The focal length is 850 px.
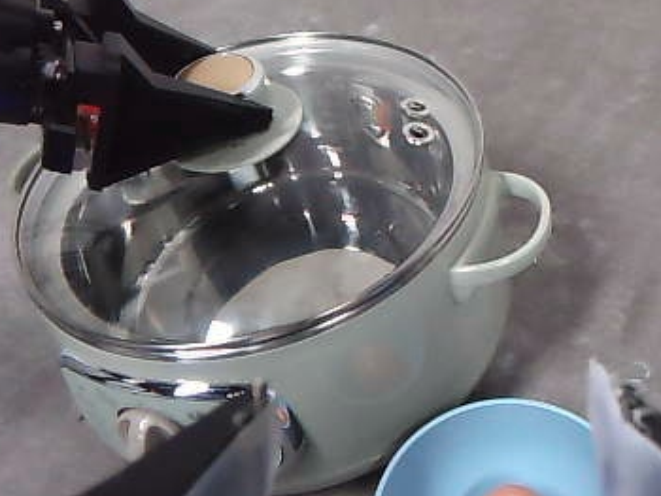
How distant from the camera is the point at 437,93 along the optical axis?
0.453 meters

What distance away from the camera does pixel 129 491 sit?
0.313 ft

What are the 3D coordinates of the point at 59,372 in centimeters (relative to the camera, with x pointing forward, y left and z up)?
(56.3, 16.8, -7.8)

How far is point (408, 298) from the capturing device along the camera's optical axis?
0.376 metres

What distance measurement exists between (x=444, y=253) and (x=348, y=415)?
88 mm

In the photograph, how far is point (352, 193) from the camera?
0.535 meters

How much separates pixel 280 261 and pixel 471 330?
175 millimetres

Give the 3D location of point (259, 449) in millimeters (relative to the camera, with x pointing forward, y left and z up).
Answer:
(121, 10, -28)

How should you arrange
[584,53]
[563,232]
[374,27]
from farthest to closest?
[374,27] > [584,53] > [563,232]

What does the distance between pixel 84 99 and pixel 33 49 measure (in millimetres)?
28

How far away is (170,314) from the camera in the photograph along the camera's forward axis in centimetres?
51.5

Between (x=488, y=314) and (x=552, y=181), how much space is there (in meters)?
0.192

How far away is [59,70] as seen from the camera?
1.213 feet

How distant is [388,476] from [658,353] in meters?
0.184

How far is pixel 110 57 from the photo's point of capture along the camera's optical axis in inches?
14.60

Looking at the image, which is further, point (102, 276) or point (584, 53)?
point (584, 53)

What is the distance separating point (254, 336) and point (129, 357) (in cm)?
5.6

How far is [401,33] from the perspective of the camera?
75.6 centimetres

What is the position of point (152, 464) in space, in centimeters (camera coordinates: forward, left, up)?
(10.2, 2.0, -2.5)

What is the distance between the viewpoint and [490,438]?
414 mm

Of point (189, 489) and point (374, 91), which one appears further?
point (374, 91)

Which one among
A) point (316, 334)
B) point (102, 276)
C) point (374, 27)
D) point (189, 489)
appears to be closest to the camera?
point (189, 489)

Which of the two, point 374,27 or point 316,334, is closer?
point 316,334
